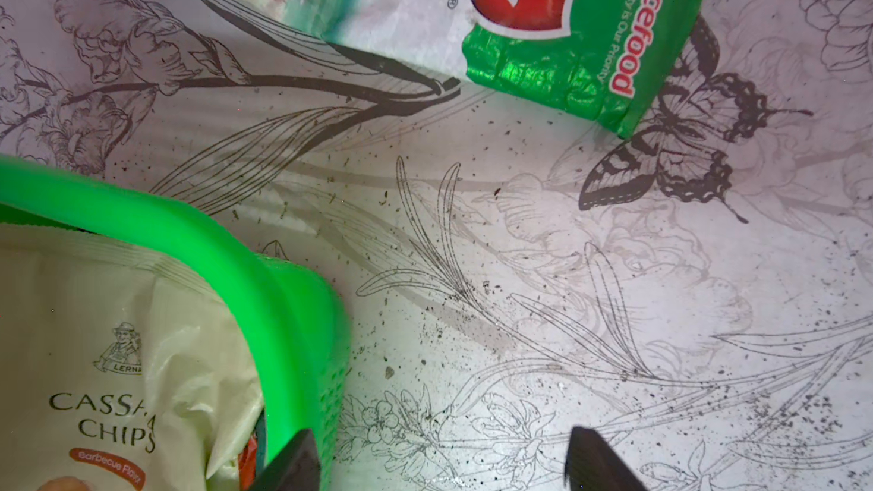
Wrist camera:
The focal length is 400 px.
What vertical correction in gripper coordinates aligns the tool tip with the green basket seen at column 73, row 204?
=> up 0.035 metres
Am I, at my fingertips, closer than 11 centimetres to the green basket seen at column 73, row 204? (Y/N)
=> N
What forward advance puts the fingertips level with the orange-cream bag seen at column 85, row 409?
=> 0.086 metres
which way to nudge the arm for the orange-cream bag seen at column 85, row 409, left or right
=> left
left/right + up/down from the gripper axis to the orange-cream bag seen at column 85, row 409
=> left 0.194 metres / down 0.090 metres
